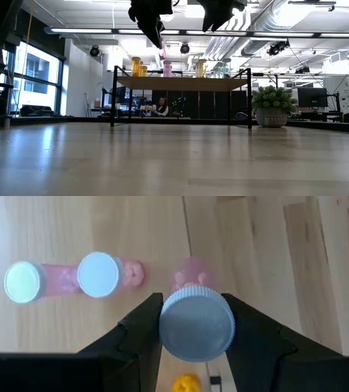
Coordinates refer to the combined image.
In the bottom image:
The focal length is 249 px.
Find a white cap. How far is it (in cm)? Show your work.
Position in the image: (171, 329)
Opposite edges: (197, 285), (197, 361)
Size in pixels = 361 − 285 = 76 px
True size ≈ 2.7 cm
Depth = focal length × true size ÷ size in pixels = 249 × 2.7 ÷ 76 = 8.8 cm
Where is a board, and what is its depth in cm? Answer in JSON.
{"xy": [64, 222], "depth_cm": 21.7}
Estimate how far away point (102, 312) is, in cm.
20.7
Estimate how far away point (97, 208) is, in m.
0.211
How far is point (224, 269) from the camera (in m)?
0.334
